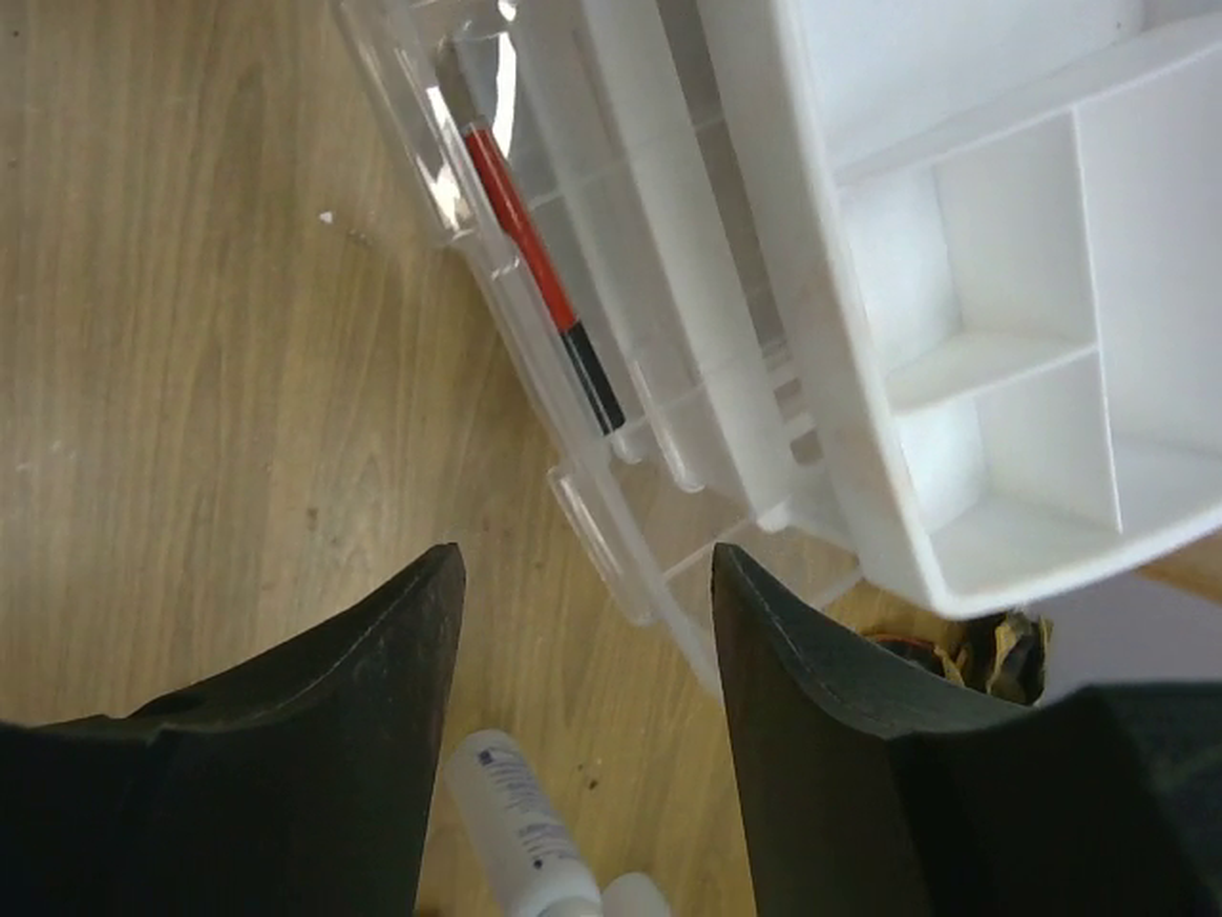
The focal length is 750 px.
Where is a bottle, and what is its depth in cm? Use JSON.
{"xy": [537, 870], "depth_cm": 32.6}
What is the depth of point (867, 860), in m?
0.06
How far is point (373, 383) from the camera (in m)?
0.36
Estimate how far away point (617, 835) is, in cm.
48.8
